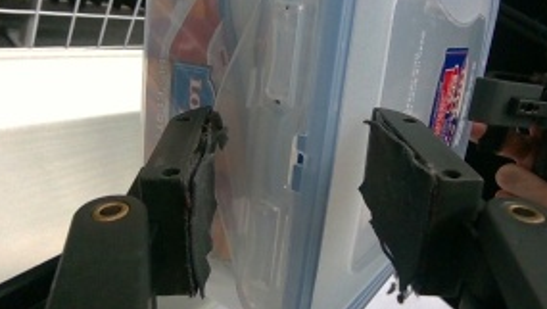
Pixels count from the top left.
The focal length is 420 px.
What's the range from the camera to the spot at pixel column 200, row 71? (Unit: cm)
12.1 centimeters

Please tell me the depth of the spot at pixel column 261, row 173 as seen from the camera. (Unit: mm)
103 millimeters

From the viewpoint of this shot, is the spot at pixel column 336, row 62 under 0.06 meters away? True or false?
false

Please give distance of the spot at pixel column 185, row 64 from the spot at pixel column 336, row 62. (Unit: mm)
55 millimeters

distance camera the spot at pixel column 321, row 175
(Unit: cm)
9.6 centimeters

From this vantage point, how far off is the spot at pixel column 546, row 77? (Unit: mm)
288 millimeters

